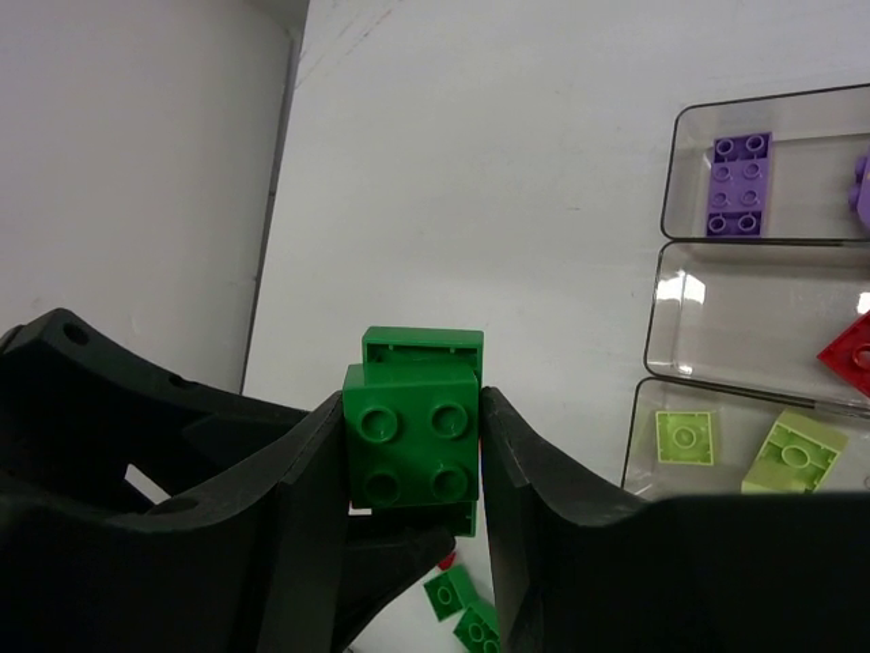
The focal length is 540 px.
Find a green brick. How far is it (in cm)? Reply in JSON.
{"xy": [684, 434], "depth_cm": 32.5}
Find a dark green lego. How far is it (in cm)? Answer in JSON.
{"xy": [409, 411], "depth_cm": 12.8}
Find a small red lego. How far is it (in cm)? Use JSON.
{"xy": [847, 354], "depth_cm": 28.1}
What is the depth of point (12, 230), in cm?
53.1
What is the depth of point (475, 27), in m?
0.484
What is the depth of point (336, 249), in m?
0.577
